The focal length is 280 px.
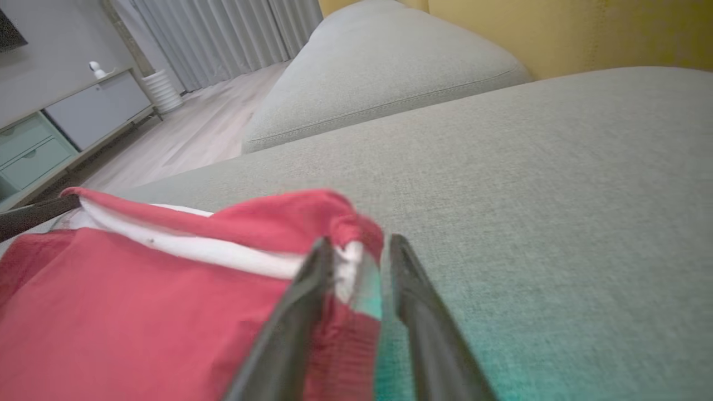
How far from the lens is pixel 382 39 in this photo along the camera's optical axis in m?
0.693

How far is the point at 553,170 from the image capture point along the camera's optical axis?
0.170 meters

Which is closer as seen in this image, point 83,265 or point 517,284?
point 517,284

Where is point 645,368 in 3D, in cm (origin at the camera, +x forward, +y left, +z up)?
(9.0, -10.2, -5.2)

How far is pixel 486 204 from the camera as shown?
0.162 metres

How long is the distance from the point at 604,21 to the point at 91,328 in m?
0.612

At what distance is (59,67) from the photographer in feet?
6.670

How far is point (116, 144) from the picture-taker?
2446 mm

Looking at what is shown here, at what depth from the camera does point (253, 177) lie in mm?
266

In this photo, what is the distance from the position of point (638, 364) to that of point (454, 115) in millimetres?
235

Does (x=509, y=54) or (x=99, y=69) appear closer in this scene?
(x=509, y=54)

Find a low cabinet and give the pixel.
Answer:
[67, 128]

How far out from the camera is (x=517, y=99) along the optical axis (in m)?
0.265

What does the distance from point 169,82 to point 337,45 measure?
9.510 ft

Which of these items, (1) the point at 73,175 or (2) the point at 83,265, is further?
(1) the point at 73,175

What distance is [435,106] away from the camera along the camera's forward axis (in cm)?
30.4

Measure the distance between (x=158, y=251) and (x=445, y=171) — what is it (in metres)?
0.201

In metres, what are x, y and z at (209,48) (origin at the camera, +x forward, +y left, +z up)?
(3.172, 1.744, 2.057)
